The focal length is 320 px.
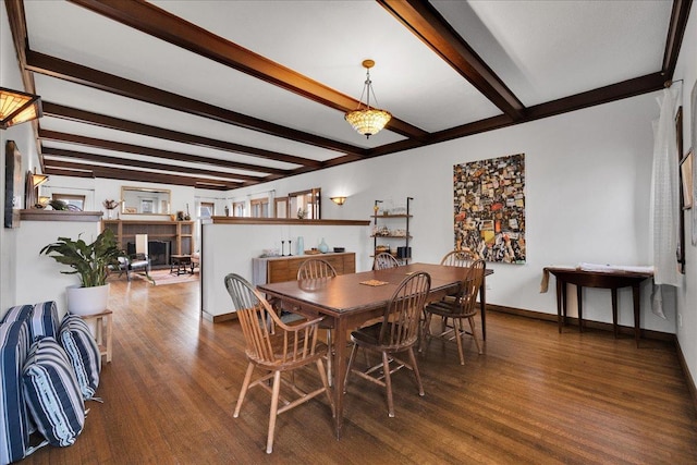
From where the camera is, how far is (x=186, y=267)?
9.45 m

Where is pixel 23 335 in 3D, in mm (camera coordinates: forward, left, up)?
(1922, 1951, -621)

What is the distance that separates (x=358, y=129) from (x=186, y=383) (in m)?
2.67

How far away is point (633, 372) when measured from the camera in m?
2.65

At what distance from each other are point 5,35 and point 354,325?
299cm

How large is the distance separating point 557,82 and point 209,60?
11.9 ft

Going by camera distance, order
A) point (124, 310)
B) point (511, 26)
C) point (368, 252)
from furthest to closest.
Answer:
point (368, 252), point (124, 310), point (511, 26)

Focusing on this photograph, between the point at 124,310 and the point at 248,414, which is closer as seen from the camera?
the point at 248,414

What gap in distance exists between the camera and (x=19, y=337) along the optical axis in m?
1.81

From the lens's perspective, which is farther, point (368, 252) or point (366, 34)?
point (368, 252)

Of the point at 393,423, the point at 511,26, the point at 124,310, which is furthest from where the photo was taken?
the point at 124,310

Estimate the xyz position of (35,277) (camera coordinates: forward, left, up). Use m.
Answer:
(2.64, 2.58, -0.37)

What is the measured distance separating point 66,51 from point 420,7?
120 inches

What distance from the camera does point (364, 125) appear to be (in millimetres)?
3121

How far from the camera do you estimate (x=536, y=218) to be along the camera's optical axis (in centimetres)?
419

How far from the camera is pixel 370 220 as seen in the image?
6.34 m

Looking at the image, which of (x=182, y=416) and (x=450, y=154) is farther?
(x=450, y=154)

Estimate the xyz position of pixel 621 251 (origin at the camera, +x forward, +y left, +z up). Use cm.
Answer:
(357, -304, -21)

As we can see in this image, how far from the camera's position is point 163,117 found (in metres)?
4.53

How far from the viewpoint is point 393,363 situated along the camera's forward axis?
2848 mm

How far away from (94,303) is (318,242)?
327 cm

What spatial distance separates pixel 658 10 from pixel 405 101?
7.48 feet

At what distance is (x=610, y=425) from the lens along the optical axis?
196cm
